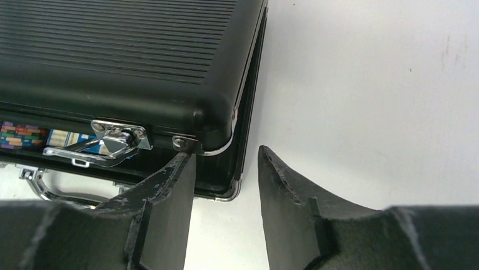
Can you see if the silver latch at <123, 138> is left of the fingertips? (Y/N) Y
